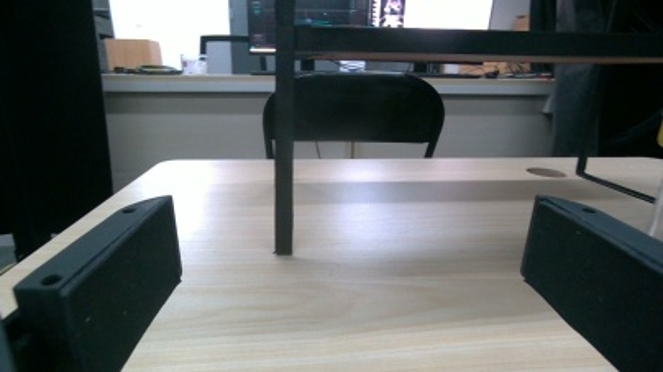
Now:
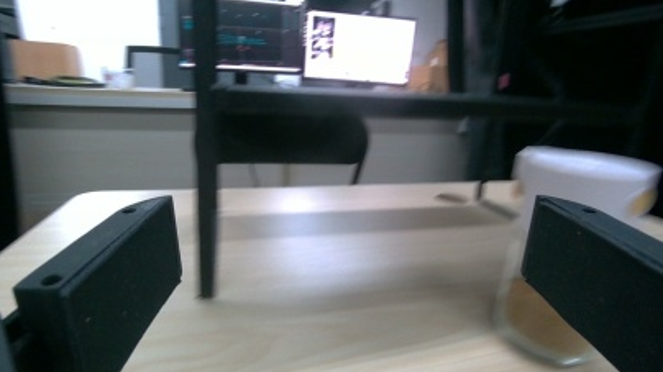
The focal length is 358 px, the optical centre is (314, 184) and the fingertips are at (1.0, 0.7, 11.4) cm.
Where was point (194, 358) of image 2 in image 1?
[274, 308]
